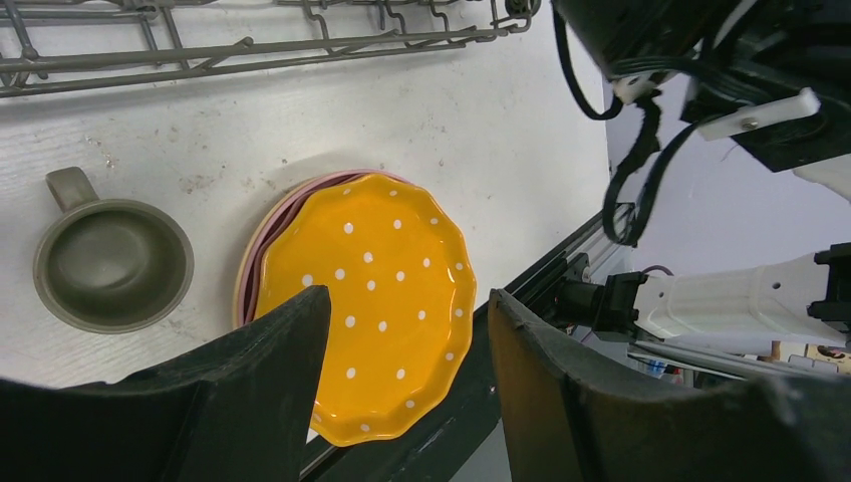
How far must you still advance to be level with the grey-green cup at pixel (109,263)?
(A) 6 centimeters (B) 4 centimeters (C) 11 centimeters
(A)
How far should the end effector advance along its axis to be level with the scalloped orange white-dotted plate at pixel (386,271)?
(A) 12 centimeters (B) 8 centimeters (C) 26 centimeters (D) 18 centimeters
(A)
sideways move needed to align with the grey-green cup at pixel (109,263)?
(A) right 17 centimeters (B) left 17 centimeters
(B)
